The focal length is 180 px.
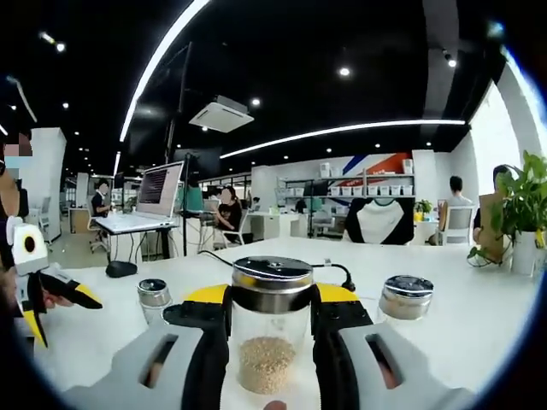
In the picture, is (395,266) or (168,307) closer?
(168,307)

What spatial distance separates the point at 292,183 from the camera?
5.690 m

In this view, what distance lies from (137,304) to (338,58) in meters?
2.991

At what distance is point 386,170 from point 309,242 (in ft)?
14.815

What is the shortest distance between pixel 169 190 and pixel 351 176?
16.125ft

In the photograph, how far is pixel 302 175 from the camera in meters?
5.587

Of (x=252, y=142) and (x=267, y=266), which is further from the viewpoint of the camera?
(x=252, y=142)

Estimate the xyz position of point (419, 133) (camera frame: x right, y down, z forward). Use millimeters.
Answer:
(3914, -1891, 3320)

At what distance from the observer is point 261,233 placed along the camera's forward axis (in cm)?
384.8

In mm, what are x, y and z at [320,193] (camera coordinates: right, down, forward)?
(1038, -240, 3720)

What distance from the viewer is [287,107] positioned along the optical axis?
3.289m

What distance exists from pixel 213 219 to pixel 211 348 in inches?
98.23

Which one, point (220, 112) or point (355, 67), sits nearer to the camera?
point (355, 67)

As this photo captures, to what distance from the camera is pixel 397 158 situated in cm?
400.7

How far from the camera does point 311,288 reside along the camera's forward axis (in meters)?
0.101

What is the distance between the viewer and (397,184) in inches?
150.71

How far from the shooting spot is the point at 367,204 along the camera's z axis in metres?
1.022

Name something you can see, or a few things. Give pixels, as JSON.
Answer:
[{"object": "glass seasoning bottle", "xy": [269, 342]}, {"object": "black cable", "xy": [349, 284]}]
